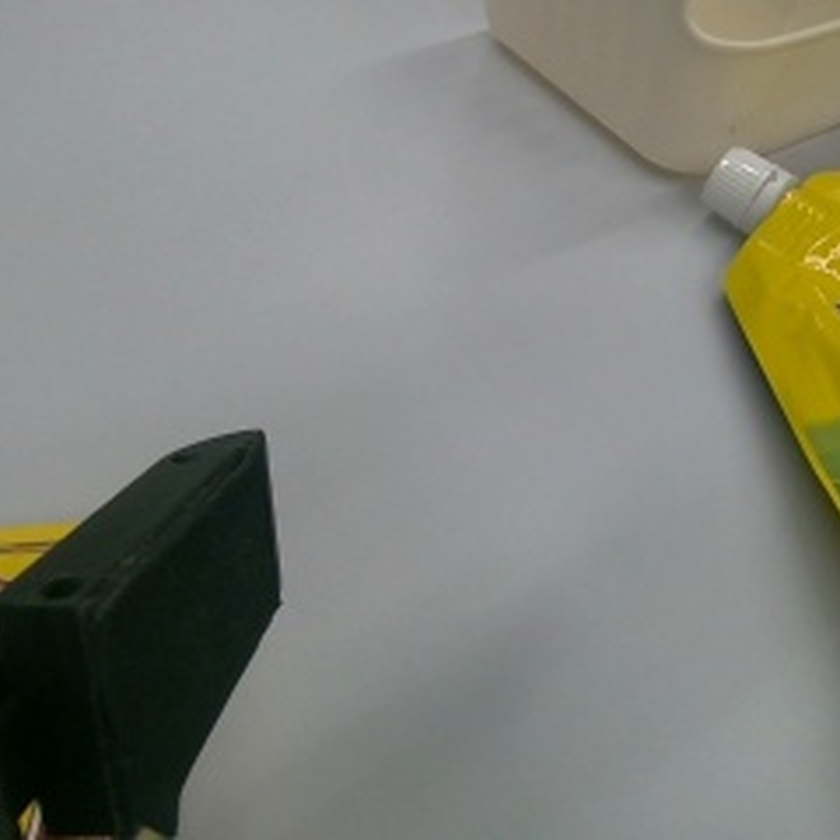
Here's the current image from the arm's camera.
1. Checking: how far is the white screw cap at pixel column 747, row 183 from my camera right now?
21.7 cm
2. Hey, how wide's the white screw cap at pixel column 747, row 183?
1.9 cm
